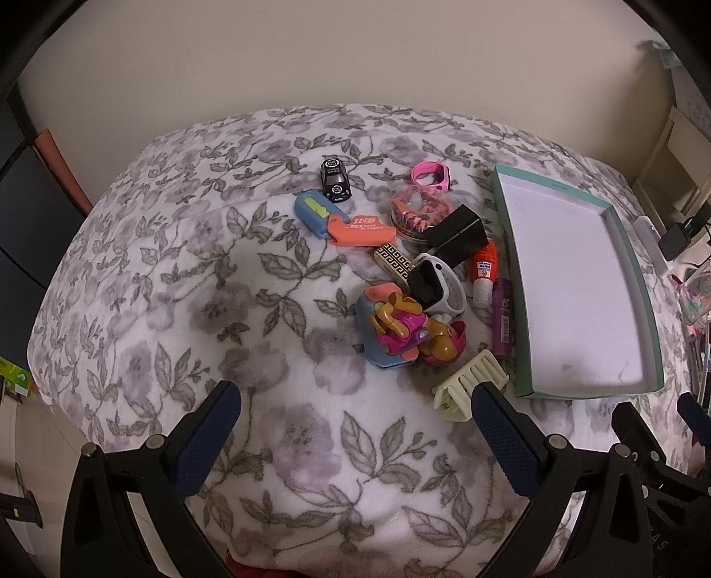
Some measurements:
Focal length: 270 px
The distance separating the black box @ (457, 235) and the blue clip @ (313, 208) is roughly 15.9cm.
Between the black car @ (336, 178) and the surface at (493, 474), the lens is nearest to the surface at (493, 474).
The scene depth at the white watch @ (438, 284) is 20.8cm.
From the viewpoint of this photo, the orange tag @ (362, 229) is 26.5cm away.
In the real scene, the glue stick @ (484, 271) and the floral blanket @ (177, 311) are separated by 32.6cm, point to point.
From the lens, the surface at (170, 407) is about 21.3cm away.
